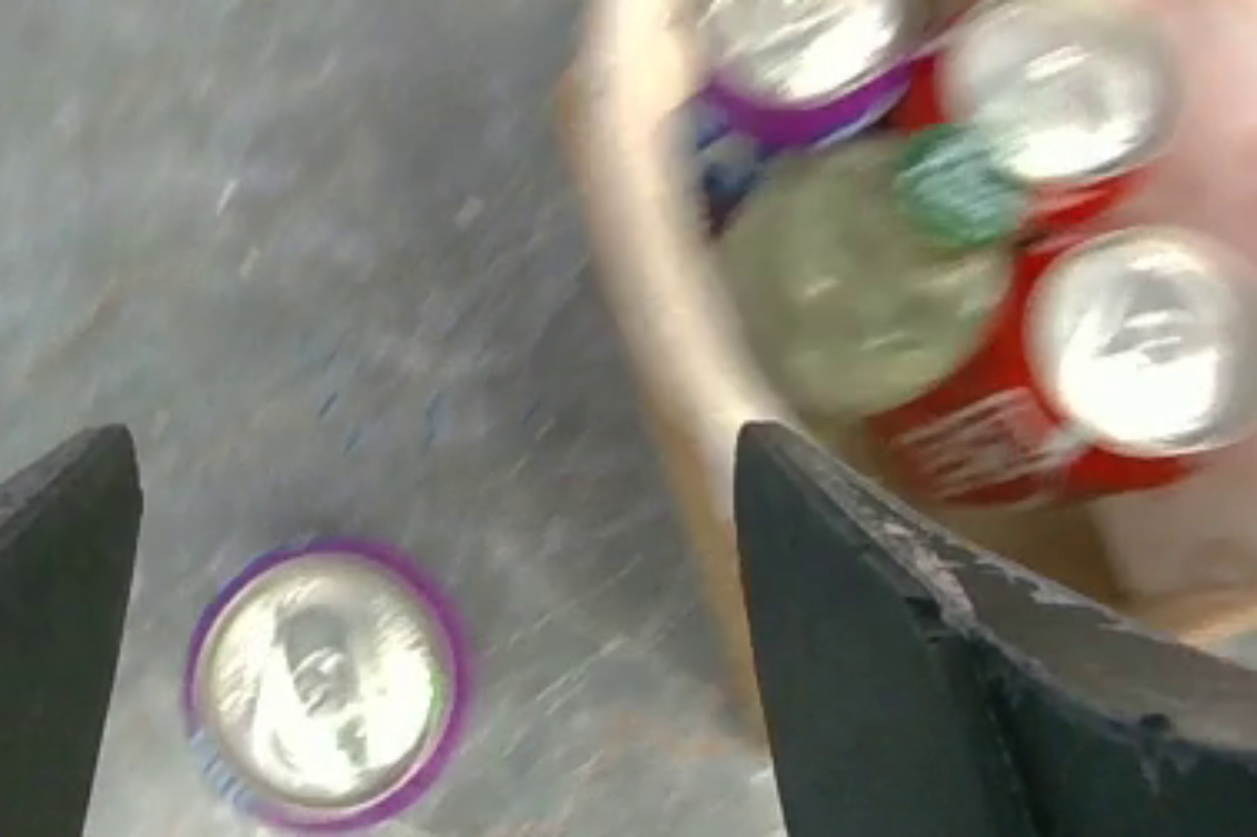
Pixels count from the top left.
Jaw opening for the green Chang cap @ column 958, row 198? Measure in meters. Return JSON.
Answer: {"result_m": 0.023}
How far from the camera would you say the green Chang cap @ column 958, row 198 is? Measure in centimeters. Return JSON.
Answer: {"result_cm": 25.3}
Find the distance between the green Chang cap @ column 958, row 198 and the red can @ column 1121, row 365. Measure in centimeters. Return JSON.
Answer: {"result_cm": 8.0}
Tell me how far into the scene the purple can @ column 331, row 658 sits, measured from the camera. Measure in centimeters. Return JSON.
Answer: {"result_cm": 28.3}
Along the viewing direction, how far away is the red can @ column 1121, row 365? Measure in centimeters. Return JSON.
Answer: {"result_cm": 29.8}
